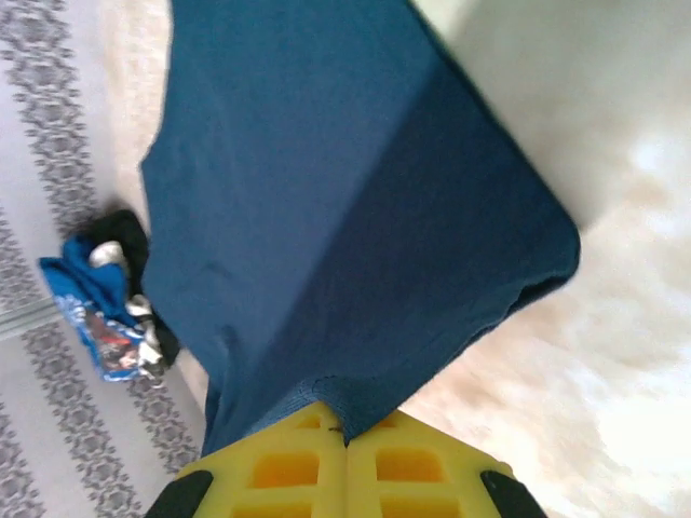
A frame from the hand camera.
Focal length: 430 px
nearest pick (the spot at x=81, y=391, the spot at x=239, y=124):
the spot at x=239, y=124
the spot at x=644, y=183 camera range:
5 in
the spot at x=66, y=137 observed depth:
24 in
the spot at x=107, y=193 distance to camera:
29 in
the spot at x=620, y=222 z-depth:
6 in
d(the spot at x=428, y=442, the spot at x=644, y=183):
5 in
